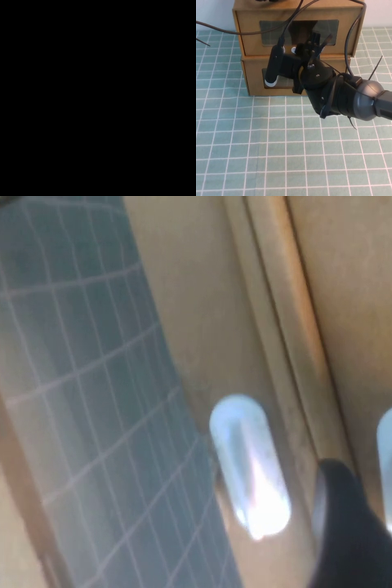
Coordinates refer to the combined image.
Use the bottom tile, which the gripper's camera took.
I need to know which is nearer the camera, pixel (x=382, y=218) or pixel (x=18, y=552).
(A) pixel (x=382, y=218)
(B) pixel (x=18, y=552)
A
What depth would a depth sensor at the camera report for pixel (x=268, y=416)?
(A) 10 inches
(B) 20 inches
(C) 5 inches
C
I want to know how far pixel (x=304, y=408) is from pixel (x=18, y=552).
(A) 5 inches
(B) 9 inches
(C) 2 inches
A
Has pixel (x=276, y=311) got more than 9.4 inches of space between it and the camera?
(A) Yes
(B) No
B
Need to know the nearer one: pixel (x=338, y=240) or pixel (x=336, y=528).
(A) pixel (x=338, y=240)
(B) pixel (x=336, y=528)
B
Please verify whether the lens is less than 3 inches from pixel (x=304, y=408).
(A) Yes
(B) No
B
